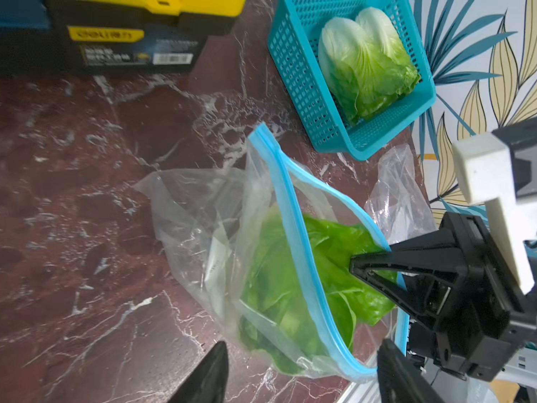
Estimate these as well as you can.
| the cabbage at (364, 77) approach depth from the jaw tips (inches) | 16.1 |
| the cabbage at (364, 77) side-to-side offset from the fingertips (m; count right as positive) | 0.107 |
